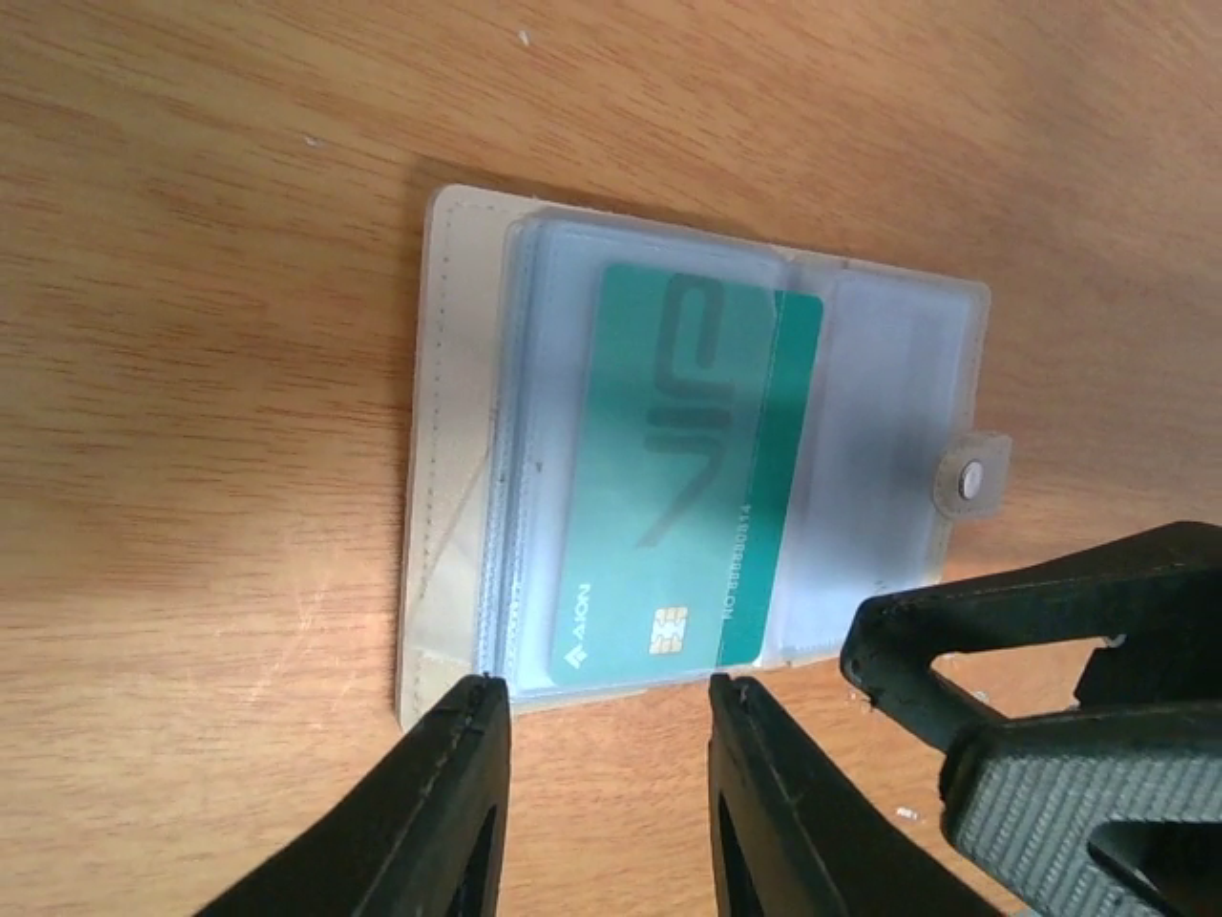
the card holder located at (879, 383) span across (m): 0.098
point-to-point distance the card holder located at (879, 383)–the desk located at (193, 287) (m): 0.148
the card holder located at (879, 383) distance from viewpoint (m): 0.183
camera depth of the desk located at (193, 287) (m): 0.117
